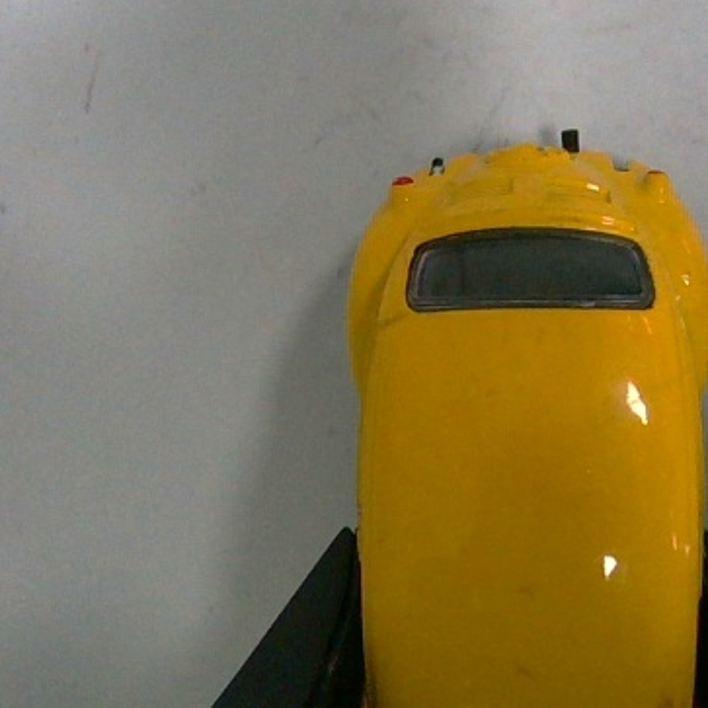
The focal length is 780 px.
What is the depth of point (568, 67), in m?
0.12
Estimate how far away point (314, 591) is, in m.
0.08
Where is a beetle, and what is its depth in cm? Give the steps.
Pixel: (527, 463)
Edge pixels: (358, 481), (703, 480)
Size in the image = sqrt((703 - 358)^2 + (481 - 480)^2) = 345 px
Physical size: about 3.5 cm
Depth = focal length * physical size / size in the image = 780 * 3.5 / 345 = 7.9 cm
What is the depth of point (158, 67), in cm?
13.5
